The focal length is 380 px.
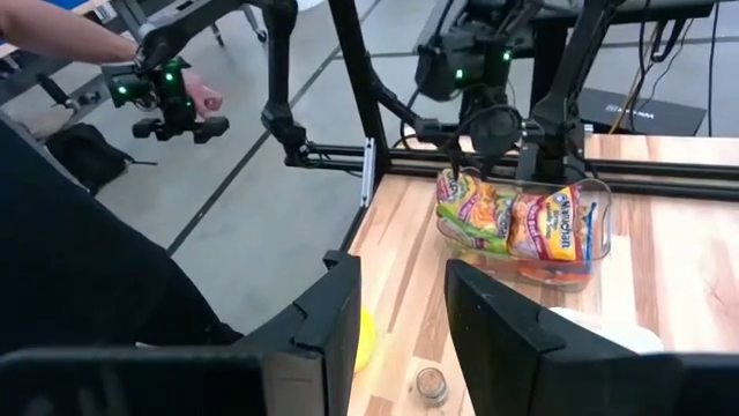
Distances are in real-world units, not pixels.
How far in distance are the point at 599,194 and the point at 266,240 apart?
161.0cm

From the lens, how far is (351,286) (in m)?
0.085

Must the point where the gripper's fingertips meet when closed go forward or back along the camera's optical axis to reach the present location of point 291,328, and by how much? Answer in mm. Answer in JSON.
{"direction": "back", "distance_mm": 45}

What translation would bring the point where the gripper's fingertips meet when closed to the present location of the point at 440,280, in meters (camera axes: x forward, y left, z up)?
(0.564, -0.115, -0.106)

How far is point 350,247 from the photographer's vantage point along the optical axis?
76.9cm

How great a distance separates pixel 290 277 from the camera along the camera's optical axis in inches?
68.03

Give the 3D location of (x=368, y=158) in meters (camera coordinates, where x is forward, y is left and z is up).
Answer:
(0.831, 0.003, 0.113)

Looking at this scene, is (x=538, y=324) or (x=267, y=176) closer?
(x=538, y=324)

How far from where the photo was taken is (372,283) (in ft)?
2.295

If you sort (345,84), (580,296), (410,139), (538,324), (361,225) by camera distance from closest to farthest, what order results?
(538,324) < (580,296) < (361,225) < (410,139) < (345,84)

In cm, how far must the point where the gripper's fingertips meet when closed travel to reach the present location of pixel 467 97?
46.1

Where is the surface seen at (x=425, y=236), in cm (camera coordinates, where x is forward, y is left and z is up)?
(74.8, -10.9, -5.1)

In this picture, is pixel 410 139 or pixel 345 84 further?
pixel 345 84

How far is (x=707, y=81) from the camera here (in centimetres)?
214.1

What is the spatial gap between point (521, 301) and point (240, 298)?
1783 mm

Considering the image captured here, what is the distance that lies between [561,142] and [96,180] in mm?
2959

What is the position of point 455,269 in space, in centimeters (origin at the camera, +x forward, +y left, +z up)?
(9.7, -2.2, -1.5)

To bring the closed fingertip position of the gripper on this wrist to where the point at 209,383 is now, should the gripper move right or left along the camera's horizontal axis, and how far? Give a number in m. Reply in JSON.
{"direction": "left", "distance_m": 0.026}

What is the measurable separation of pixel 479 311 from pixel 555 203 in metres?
0.575

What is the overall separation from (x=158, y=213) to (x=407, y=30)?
2479mm

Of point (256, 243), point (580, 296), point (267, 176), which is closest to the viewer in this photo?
point (580, 296)

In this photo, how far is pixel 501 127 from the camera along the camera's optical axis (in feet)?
1.635

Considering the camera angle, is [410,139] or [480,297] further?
[410,139]

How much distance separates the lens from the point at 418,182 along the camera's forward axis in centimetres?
85.9

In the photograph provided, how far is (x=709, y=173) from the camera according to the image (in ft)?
2.239

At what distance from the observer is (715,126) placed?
6.234 feet

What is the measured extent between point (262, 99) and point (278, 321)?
316.5 centimetres
